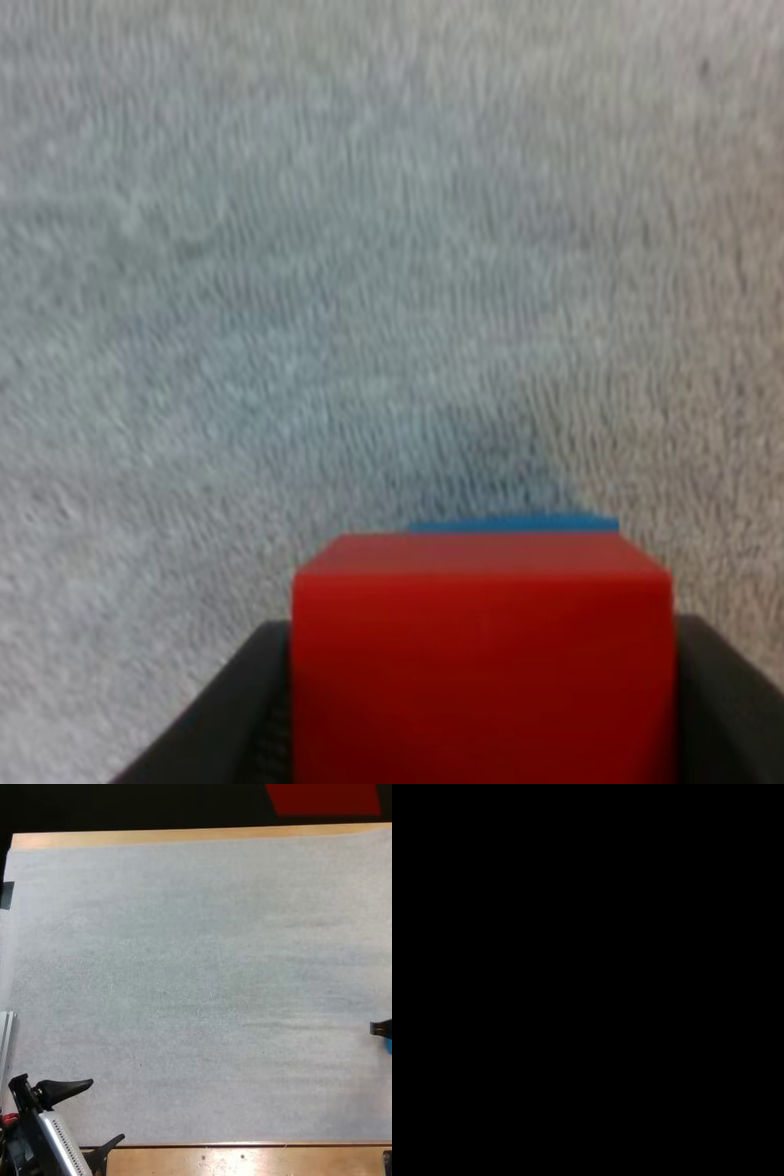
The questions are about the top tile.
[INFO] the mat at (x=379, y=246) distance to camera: 22.4 centimeters.
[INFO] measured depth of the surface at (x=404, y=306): 22.3 centimeters.
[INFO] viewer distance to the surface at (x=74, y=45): 22.8 centimeters.
